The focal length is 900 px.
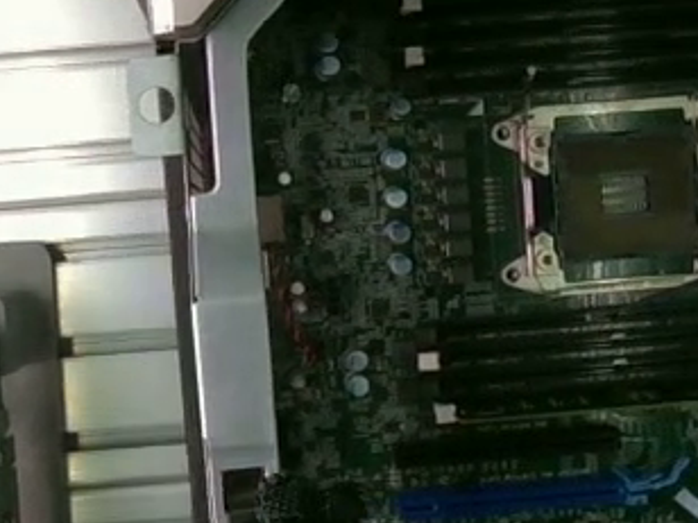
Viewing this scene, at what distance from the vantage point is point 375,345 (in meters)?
0.36

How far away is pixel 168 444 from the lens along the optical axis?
1.210ft

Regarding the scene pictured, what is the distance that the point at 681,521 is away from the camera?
37.5 cm

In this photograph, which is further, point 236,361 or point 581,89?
point 581,89

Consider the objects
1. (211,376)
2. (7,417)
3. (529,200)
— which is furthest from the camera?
(529,200)

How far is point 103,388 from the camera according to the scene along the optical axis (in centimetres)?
36.5

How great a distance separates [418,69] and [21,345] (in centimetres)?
19.0

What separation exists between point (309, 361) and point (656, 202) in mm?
151

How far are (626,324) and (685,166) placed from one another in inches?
2.63

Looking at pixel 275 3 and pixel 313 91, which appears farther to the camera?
pixel 313 91

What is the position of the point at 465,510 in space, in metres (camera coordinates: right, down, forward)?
(0.045, 0.099, 0.361)

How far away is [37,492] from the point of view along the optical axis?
360mm

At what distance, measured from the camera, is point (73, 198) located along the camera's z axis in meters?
0.36

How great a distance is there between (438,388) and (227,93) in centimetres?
16.9

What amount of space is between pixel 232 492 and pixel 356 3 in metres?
0.21

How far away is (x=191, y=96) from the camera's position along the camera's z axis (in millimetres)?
214

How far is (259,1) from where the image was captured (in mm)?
215

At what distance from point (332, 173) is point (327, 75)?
0.04 meters

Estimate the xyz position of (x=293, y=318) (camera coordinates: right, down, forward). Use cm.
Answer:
(-2.2, 2.2, 34.6)

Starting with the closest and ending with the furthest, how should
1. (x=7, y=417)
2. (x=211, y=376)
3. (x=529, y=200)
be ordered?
(x=211, y=376) → (x=7, y=417) → (x=529, y=200)

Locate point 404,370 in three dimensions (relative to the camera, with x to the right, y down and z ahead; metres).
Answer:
(0.021, 0.043, 0.358)

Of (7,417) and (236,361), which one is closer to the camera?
(236,361)

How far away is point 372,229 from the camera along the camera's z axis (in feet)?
1.16
